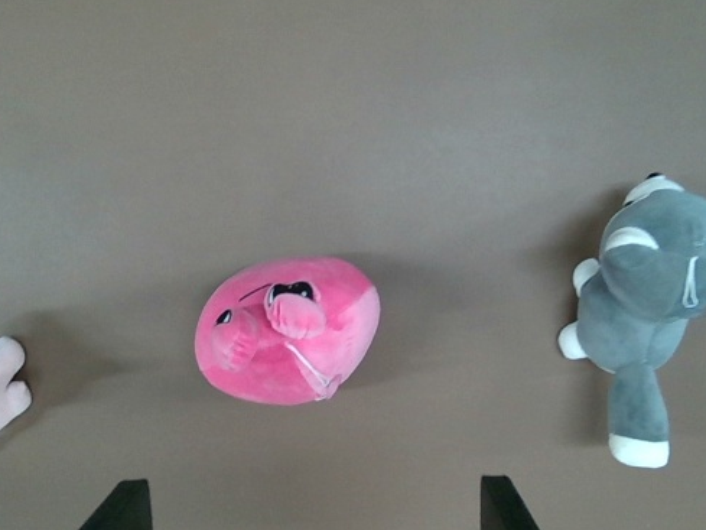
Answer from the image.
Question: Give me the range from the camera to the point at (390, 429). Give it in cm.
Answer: 65.1 cm.

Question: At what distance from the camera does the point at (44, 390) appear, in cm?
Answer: 67.0 cm.

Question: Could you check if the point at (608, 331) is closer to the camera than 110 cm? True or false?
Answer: True.

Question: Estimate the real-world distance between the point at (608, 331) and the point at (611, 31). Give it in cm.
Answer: 31.6 cm.

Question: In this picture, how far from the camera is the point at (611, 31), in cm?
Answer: 59.3 cm.

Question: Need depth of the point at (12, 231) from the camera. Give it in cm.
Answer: 65.4 cm.

